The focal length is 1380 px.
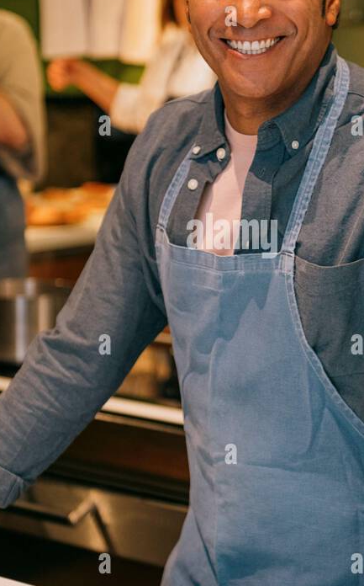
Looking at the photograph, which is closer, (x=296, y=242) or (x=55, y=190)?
(x=296, y=242)

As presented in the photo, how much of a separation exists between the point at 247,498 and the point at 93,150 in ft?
14.1

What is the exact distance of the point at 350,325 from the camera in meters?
1.54

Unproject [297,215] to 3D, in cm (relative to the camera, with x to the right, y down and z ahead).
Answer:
(13, -9, 156)

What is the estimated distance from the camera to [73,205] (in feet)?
16.6

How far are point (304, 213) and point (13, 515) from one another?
44.8 inches

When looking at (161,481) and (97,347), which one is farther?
(161,481)

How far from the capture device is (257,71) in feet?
4.96

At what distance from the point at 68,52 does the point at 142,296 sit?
144 inches

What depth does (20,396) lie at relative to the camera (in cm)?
171

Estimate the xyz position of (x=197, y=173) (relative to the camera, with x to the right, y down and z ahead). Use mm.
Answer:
(18, -145, 1672)

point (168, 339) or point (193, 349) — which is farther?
point (168, 339)

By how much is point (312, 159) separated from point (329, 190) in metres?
0.04

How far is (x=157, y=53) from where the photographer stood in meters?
4.41

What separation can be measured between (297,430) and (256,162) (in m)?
0.31

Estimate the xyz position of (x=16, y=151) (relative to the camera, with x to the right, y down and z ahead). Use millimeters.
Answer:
(-438, -373, 3653)

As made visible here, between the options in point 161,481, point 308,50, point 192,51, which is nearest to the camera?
point 308,50

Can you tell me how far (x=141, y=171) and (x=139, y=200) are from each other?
0.04m

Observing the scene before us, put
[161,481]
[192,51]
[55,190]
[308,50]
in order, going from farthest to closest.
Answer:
[55,190] > [192,51] > [161,481] > [308,50]

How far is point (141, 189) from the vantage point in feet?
5.67

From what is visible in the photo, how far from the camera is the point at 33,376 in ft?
5.64

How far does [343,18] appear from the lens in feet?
19.8

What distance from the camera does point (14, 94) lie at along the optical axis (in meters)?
3.64
